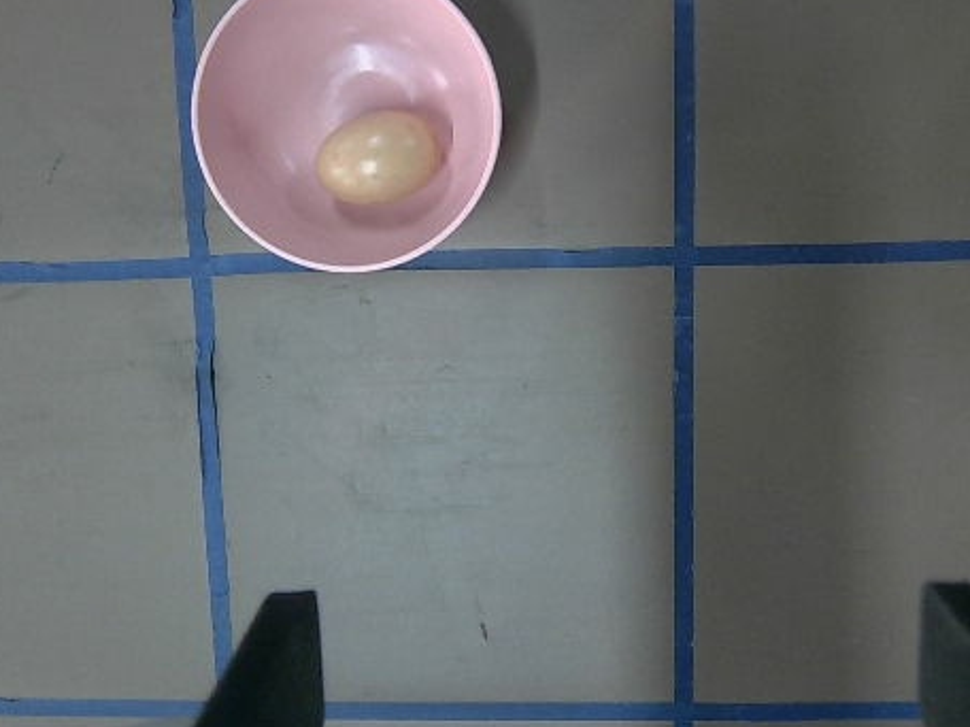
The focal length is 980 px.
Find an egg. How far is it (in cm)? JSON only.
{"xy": [379, 154], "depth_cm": 45.0}
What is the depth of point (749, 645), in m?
0.506
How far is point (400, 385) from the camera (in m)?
0.497
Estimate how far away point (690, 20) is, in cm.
47.1
